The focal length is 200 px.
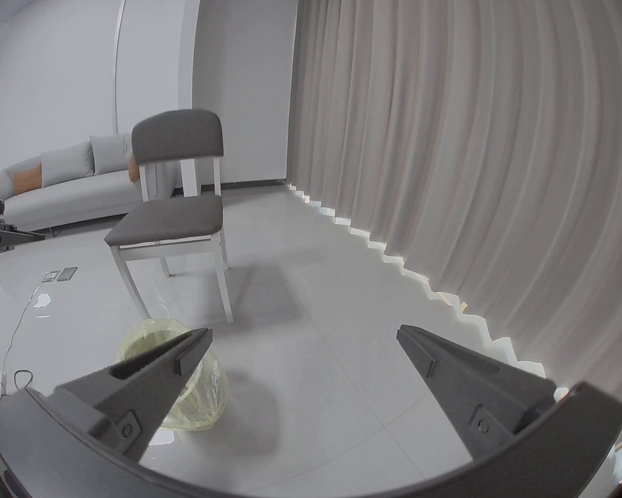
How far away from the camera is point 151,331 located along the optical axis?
43.2 cm

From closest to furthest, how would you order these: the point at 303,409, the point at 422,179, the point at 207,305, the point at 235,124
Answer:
the point at 303,409, the point at 207,305, the point at 422,179, the point at 235,124

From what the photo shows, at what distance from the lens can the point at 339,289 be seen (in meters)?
1.03

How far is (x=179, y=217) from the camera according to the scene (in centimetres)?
58.0

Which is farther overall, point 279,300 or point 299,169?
point 299,169

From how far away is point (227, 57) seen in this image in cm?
151.9

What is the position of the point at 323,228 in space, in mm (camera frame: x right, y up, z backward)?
(98, 162, -1624)

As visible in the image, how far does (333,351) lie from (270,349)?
0.769ft

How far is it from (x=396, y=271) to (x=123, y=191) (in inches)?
81.26

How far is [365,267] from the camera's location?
1.21 meters

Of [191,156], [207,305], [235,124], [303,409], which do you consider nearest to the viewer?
[303,409]

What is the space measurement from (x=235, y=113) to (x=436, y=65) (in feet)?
6.72

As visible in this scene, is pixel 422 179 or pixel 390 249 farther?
pixel 390 249

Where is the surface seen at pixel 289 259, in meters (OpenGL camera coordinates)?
(-0.127, -0.062, -1.220)

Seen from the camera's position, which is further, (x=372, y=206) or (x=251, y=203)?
(x=251, y=203)

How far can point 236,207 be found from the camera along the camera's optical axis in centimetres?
185.4

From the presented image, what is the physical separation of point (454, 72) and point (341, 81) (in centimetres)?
99.3

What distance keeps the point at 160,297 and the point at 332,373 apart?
0.84 meters

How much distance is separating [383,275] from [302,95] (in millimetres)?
1997

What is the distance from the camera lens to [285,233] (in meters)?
1.50

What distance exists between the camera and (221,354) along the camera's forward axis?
0.66m

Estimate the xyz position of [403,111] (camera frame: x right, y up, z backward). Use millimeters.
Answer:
(554, 788, -963)

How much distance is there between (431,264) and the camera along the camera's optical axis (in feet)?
3.40
